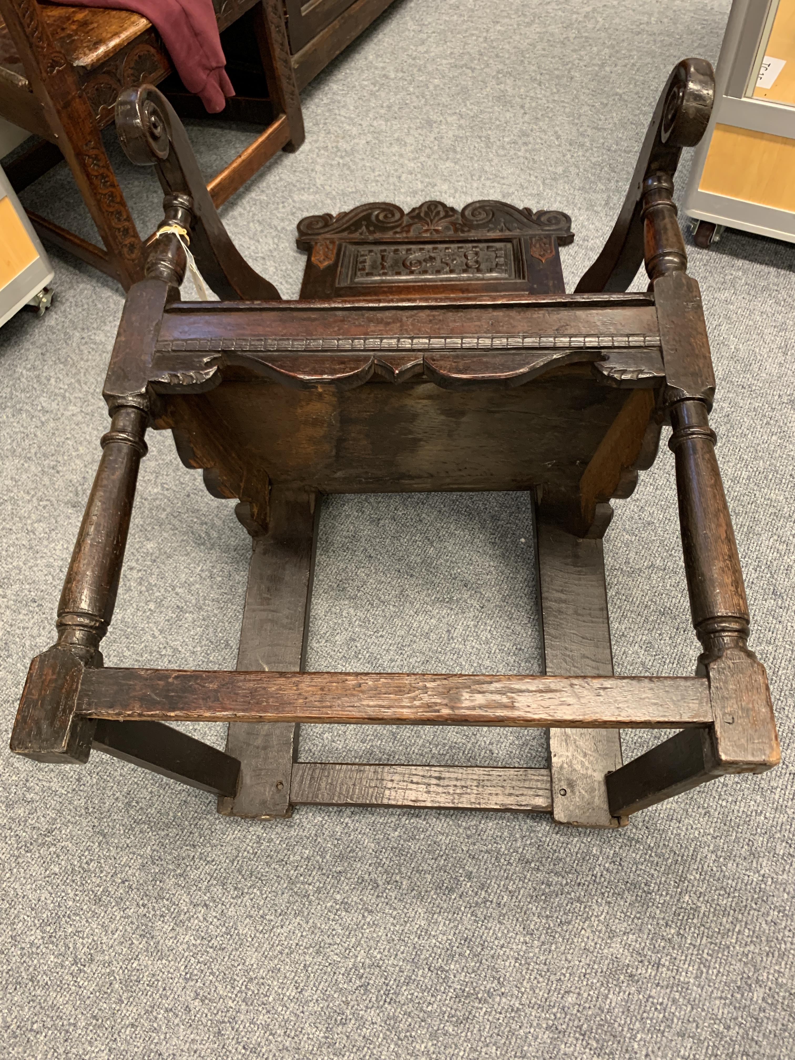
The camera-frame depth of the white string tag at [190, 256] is 1066 millimetres.
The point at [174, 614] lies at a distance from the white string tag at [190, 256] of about 479 millimetres.
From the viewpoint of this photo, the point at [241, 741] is 1168 millimetres away.
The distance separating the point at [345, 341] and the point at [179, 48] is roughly 783 millimetres.
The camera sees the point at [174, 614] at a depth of 1317 millimetres.
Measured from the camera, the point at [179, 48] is 1439 millimetres away.
